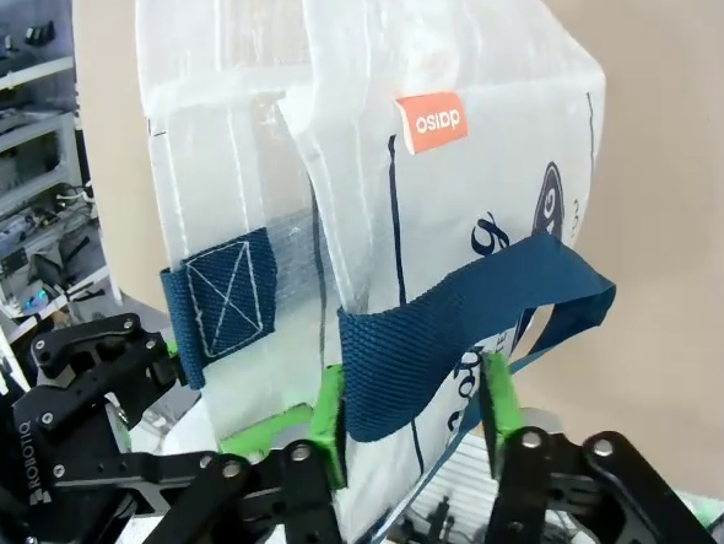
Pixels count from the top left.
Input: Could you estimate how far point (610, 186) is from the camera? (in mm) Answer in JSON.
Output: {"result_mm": 311}
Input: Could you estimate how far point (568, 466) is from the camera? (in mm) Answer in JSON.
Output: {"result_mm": 91}
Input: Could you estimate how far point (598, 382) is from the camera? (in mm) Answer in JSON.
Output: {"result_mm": 375}
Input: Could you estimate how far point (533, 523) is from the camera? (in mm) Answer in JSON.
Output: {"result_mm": 70}
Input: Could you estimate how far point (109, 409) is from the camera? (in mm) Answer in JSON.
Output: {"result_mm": 161}
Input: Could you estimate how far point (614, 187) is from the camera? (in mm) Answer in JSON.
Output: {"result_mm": 309}
